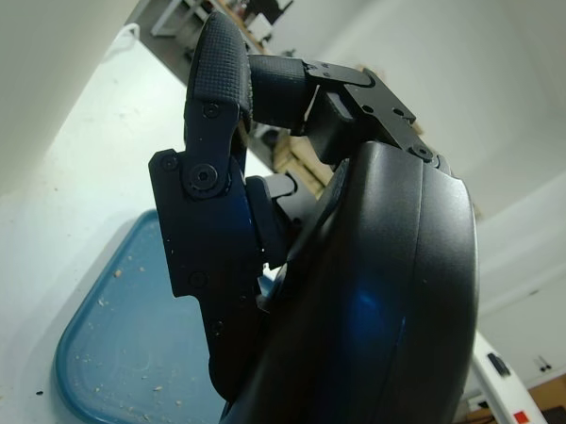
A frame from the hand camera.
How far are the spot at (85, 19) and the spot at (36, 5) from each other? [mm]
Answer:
18 millimeters
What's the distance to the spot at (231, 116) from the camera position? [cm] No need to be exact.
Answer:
7 centimeters
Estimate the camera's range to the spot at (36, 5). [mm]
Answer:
106 millimeters
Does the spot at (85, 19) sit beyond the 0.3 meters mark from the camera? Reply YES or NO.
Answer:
NO
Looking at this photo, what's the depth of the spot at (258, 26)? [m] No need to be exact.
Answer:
3.09 meters
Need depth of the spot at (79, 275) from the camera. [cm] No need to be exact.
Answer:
18 centimeters
